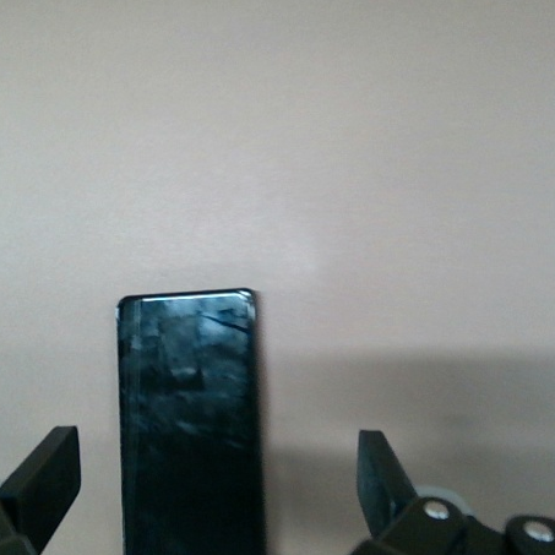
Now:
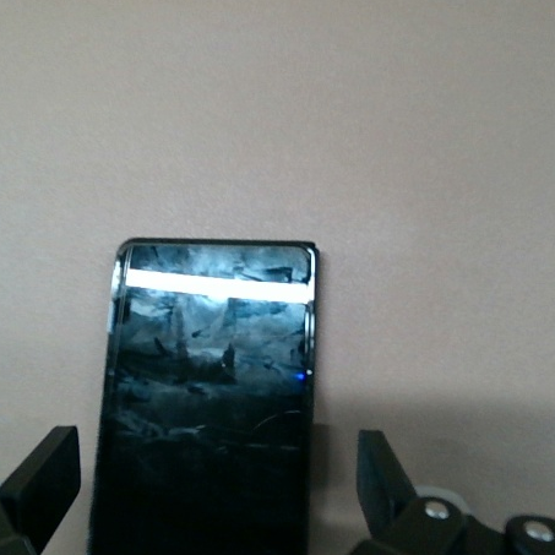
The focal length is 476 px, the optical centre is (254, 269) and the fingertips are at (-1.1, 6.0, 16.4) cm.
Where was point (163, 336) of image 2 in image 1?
[154, 362]
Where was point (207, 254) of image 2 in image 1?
[177, 304]
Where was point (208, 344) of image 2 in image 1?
[185, 366]
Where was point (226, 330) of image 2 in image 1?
[195, 352]
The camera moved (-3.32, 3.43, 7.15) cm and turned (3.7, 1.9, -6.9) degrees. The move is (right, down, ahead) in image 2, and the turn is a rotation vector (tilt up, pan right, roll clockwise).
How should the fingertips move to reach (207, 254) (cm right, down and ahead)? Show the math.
Same point in image 1: (177, 304)
Lens distortion: small
With the camera's turn undone = (177, 304) rotated by (-3.7, -1.9, 6.9) degrees = (155, 325)
Disparity in y = 325 - 254 = 71 px
Pixels from centre = 325 - 269 = 56 px
Depth = (focal length * move down - pixels from centre * move ahead) / disparity = (476 * 3.43 - 56 * 7.15) / 71 = (1632.68 - 400.4) / 71 = 1232.28 / 71 = 17.4 cm
Right of the camera = (x - centre x) * depth / focal length = (207 - 254) * 17.4 / 476 = -1.7 cm
Down from the camera = (y - centre y) * depth / focal length = (254 - 269) * 17.4 / 476 = -0.5 cm
From the fingertips = (right, down, depth) - fingertips = (-1.7, -0.5, 17.4) - (-1.1, 6.0, 16.4) = (-0.6, -6.5, 1.0) cm
Between the fingers? no
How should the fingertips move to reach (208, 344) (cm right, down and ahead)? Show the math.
Same point in image 1: (185, 366)
Lens distortion: small
With the camera's turn undone = (185, 366) rotated by (-3.7, -1.9, 6.9) degrees = (154, 389)
Disparity in x = 154 - 208 = -54 px
Pixels from centre = 154 - 254 = -100 px
Depth = (focal length * move right - pixels from centre * move ahead) / disparity = (476 * (-3.32) - (-100) * 7.15) / (-54) = (-1580.32 - (-715)) / (-54) = -865.32 / (-54) = 16.0 cm
Right of the camera = (x - centre x) * depth / focal length = (208 - 254) * 16.0 / 476 = -1.5 cm
Down from the camera = (y - centre y) * depth / focal length = (344 - 269) * 16.0 / 476 = 2.5 cm
From the fingertips = (right, down, depth) - fingertips = (-1.5, 2.5, 16.0) - (-1.1, 6.0, 16.4) = (-0.4, -3.5, -0.4) cm
Between the fingers? no
